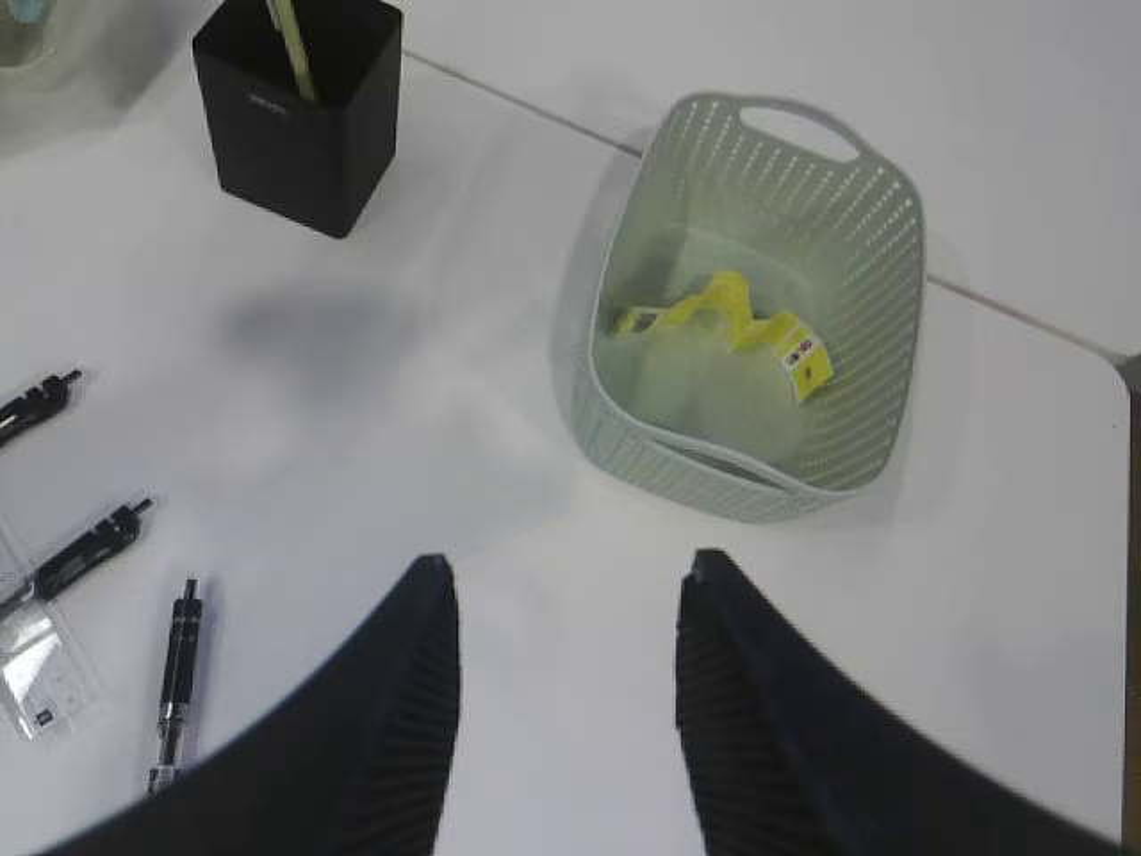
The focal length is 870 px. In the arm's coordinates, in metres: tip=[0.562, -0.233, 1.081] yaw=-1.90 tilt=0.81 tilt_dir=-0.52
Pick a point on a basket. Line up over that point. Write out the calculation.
Basket: at (714, 471)
Where the gripper would land: (428, 687)
Offset right in the image ≈ 0.116 m
Offset up in the image ≈ 0.085 m
Image right, in the arm's axes = (cos(yaw), sin(yaw)) = (cos(-1.90), sin(-1.90)) = (-0.323, -0.946)
Image up, in the arm's axes = (-sin(yaw), cos(yaw)) = (0.946, -0.323)
Move = offset right · image right + offset up · image up = 0.116 · (-0.323, -0.946) + 0.085 · (0.946, -0.323) = (0.043, -0.137) m
Target = tip + move = (0.562, -0.233) + (0.043, -0.137) = (0.605, -0.370) m
Length of the move = √(0.043² + (-0.137)²) = 0.144 m
Lined up already (within 0.02 m)? 0.144 ≥ 0.02, so no
